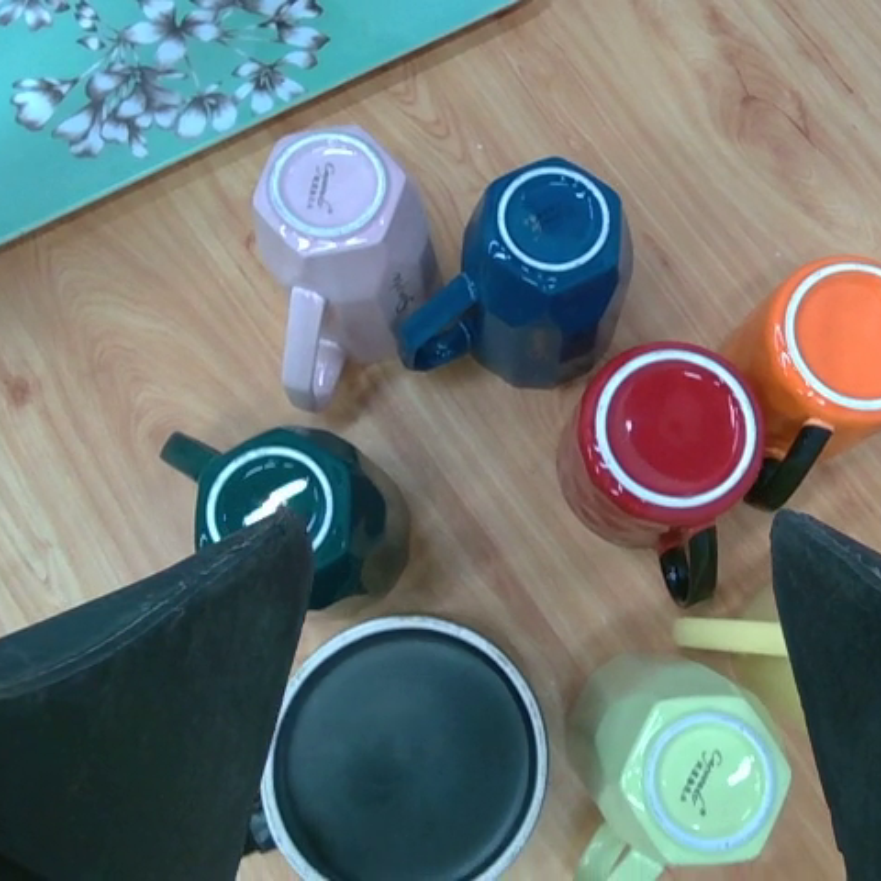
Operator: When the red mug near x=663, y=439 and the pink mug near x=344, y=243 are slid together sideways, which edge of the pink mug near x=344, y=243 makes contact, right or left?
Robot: Right
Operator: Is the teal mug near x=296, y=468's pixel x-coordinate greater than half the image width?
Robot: No
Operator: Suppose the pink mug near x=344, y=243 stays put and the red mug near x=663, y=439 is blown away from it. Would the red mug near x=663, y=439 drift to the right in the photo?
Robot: Yes
